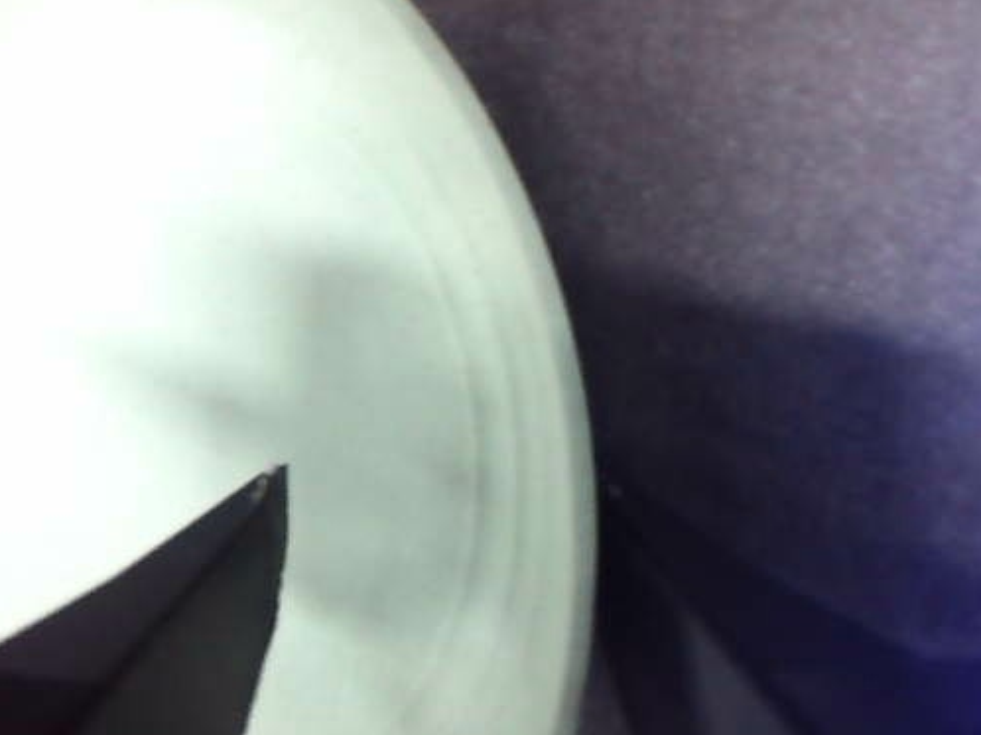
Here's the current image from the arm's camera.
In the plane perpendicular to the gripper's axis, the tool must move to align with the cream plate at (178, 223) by 5.0 cm to the left and 2.7 cm up.
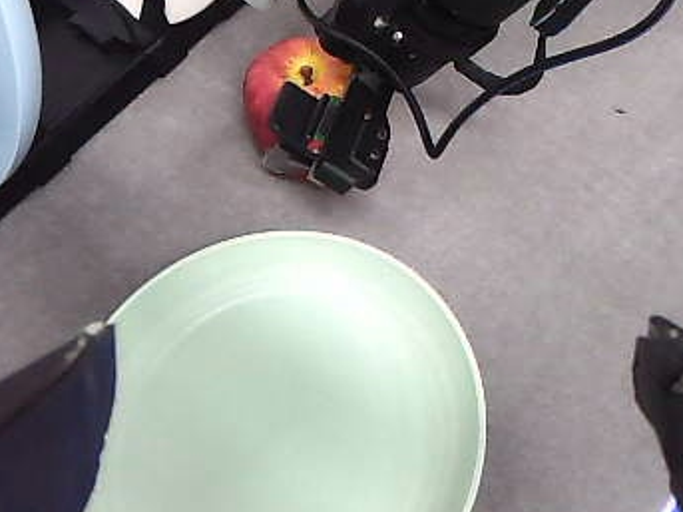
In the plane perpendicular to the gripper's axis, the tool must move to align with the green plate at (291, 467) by 4.1 cm to the left and 21.1 cm down.
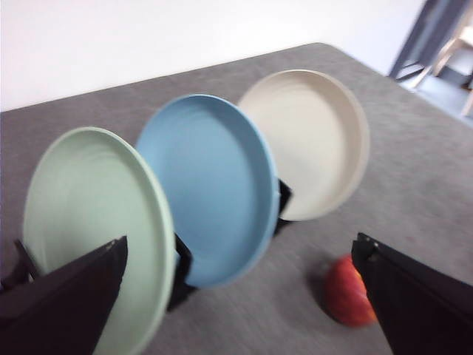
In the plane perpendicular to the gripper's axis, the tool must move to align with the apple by 11.4 cm to the right and 18.2 cm down.
